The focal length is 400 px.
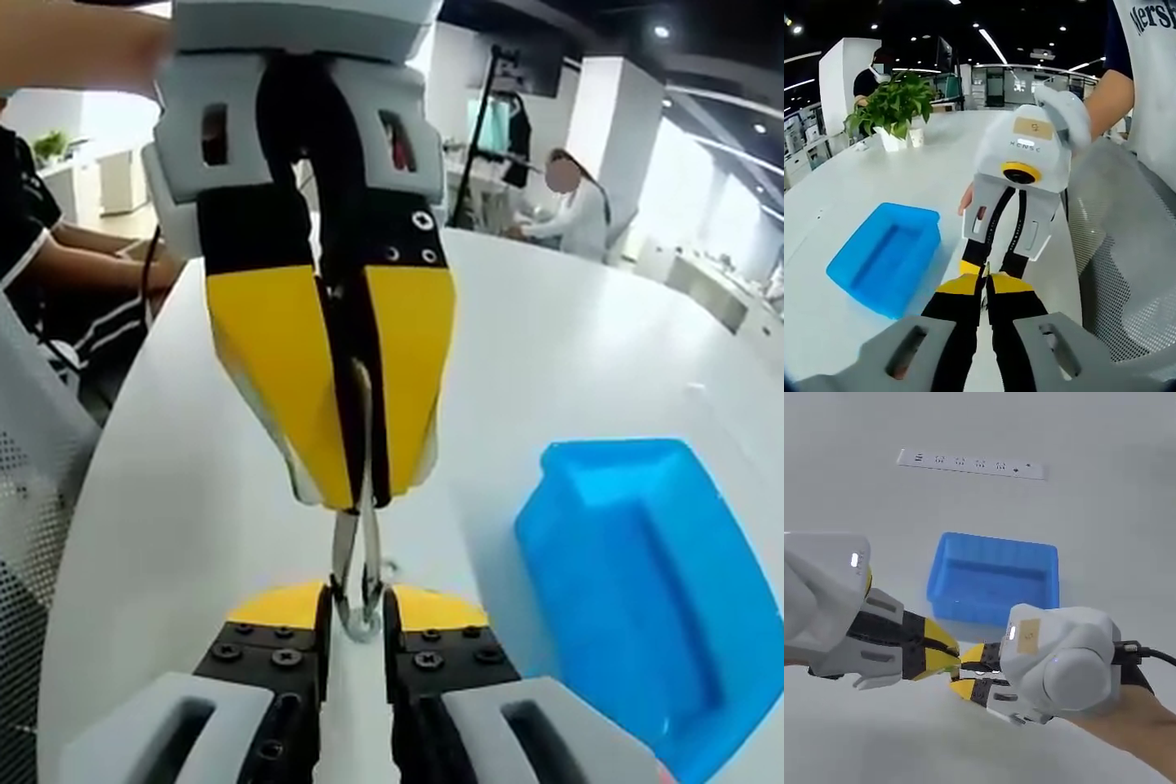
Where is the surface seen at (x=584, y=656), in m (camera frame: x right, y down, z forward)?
(0.081, 0.105, 0.120)

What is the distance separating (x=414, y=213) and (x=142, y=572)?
168 millimetres

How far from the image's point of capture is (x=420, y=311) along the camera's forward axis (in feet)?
0.255

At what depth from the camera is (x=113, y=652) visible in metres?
0.099

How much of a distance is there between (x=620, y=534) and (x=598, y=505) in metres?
0.025

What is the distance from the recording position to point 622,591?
0.164 metres

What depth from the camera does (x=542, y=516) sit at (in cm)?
16.6

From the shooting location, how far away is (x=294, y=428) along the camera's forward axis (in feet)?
0.216

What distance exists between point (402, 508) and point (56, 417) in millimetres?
194

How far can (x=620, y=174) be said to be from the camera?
3.167m

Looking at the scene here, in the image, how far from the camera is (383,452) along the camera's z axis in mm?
73

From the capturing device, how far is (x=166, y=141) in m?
0.065

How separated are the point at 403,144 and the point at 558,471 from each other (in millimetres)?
135

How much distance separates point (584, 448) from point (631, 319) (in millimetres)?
463

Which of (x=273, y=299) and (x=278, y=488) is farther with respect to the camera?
(x=278, y=488)

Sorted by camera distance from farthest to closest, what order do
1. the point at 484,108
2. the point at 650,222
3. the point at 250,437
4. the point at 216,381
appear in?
1. the point at 650,222
2. the point at 484,108
3. the point at 216,381
4. the point at 250,437

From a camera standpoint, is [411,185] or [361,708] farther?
[361,708]

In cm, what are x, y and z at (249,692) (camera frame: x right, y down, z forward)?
(-2.3, 5.1, 4.9)

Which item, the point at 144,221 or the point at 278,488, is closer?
the point at 278,488

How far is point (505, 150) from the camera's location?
158.1 cm

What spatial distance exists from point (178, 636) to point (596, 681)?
0.545 feet

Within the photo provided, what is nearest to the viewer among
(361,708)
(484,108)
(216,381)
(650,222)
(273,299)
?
(273,299)

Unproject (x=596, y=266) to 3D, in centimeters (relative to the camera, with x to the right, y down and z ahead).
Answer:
(45.0, -27.7, 75.3)
